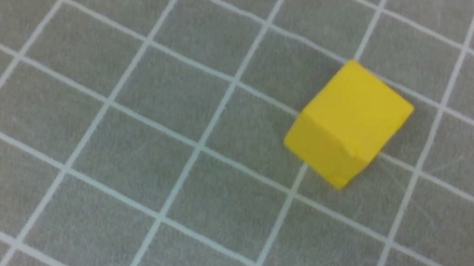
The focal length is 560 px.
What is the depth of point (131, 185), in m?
0.254
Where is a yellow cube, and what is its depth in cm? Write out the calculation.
Position in the image: (347, 123)
Edge pixels: (310, 166), (382, 82)
Apparent size = √((382 − 310)² + (166 − 82)²) = 111 px
Physical size ≈ 4.8 cm
Depth = focal length × physical size ÷ apparent size = 560 × 4.8 ÷ 111 = 24.2 cm
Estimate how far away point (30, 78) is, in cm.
26.8
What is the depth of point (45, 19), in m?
0.280
